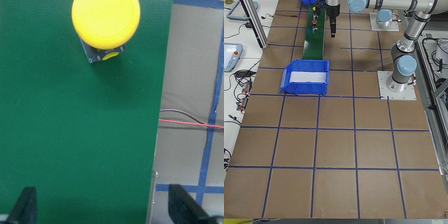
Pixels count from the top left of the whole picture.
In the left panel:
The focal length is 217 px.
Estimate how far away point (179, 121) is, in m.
0.278
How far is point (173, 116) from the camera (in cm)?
27.7
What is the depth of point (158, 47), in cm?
19.1
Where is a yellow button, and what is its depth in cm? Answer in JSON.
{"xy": [106, 18], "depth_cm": 13.0}
